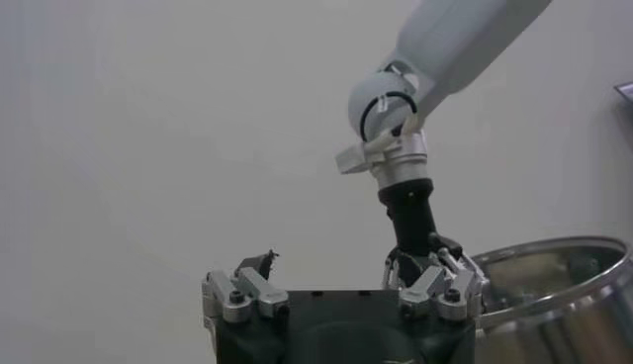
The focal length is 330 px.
The estimated depth of the spot at pixel x=370, y=110 from the camera is thirty-six centimetres.
Of the spot at pixel x=579, y=270 and the spot at pixel x=568, y=134, the camera is farther from the spot at pixel x=568, y=134.
The range from the camera to the spot at pixel x=124, y=94 is sixty-eight centimetres.
As far as I can tell, the spot at pixel x=171, y=344 is sixty-five centimetres from the camera.
